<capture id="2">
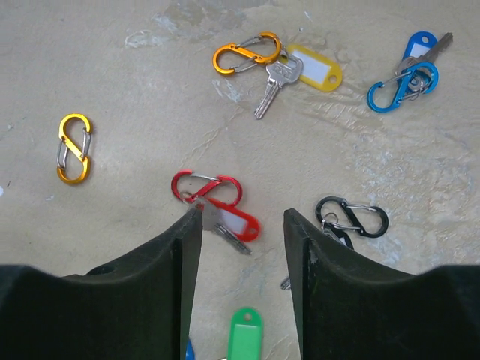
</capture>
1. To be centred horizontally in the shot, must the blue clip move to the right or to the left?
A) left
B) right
A)
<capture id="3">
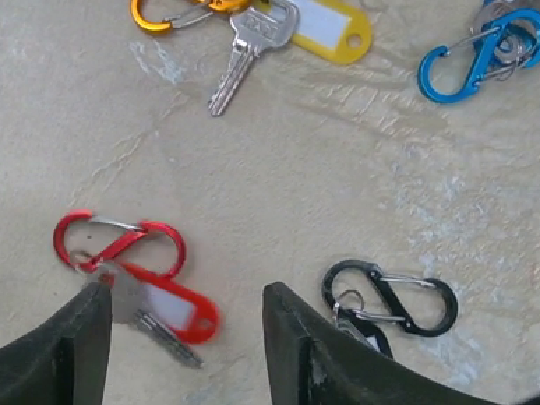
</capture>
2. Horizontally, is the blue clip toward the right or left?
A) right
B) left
A)
